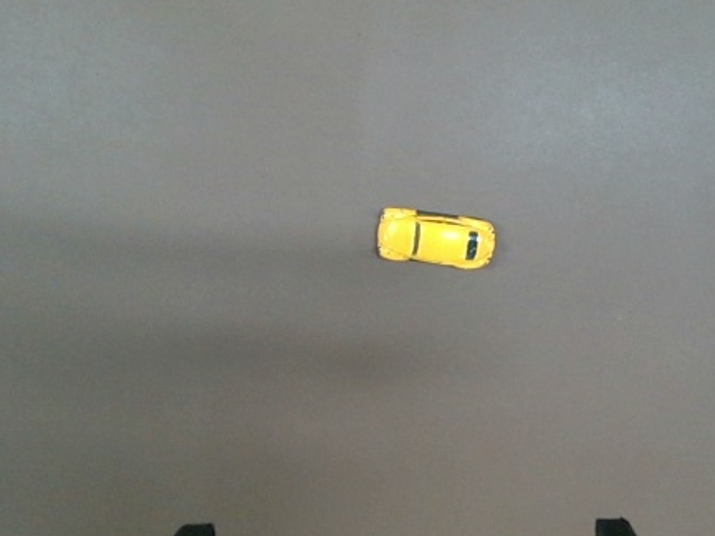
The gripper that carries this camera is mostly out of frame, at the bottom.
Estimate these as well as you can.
What is the forward (approach-axis) distance from the jaw tips to the yellow beetle car at x=411, y=235? (Unit: meters) Leave out the unit.
=> 0.407
